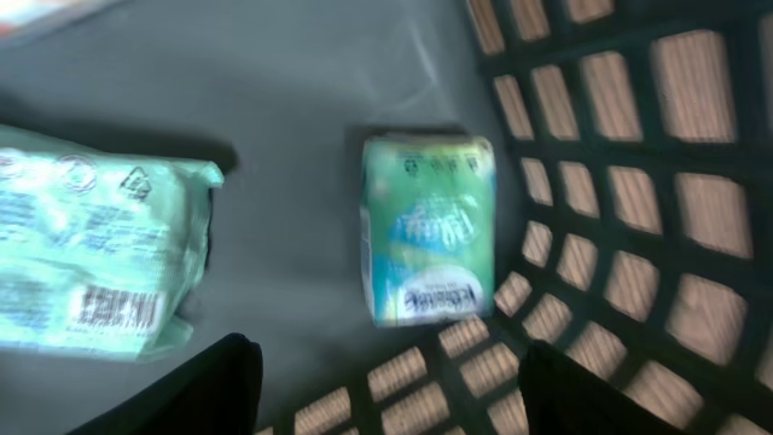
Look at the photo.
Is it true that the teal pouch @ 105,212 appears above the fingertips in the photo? yes
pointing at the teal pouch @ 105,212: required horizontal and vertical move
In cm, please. 9.7 cm to the left / 1.5 cm up
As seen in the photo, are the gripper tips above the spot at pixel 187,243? no
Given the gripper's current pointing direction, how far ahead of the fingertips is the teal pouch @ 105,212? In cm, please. about 5.0 cm
